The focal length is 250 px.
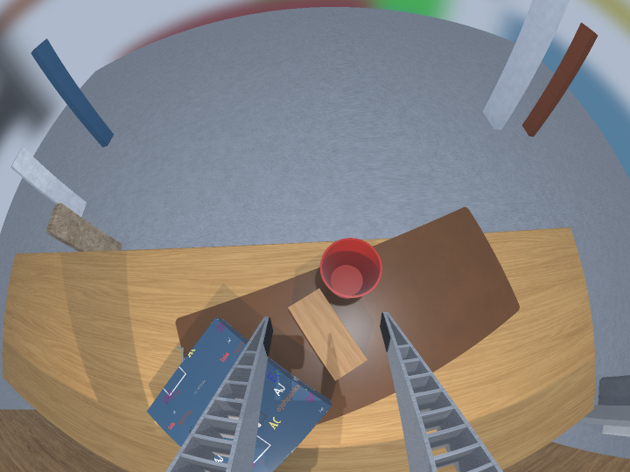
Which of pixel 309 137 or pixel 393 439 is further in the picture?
pixel 309 137

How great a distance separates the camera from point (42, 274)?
1.460 ft

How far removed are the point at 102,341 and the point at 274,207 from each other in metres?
1.03

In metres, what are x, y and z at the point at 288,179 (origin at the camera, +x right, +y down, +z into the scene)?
(-0.149, -0.315, 1.363)

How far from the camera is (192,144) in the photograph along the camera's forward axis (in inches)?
60.58

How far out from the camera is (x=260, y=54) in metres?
2.06

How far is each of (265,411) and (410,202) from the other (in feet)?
4.00

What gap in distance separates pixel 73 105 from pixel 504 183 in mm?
3357

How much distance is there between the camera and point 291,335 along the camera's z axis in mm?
389

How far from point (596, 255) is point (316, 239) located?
222.9cm

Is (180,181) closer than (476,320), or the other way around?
(476,320)

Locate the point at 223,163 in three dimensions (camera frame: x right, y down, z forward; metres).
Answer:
(-0.570, -0.450, 1.440)

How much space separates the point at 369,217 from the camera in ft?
4.10

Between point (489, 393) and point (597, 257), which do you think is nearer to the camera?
point (489, 393)

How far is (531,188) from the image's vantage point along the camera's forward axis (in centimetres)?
130.0

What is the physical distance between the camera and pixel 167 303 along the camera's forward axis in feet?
1.36

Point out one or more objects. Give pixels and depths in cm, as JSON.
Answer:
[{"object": "cup", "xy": [351, 267], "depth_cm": 42.8}, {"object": "box", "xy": [206, 374], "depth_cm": 33.1}, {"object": "block", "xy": [327, 334], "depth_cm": 35.3}]

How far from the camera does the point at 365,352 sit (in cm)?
37.2
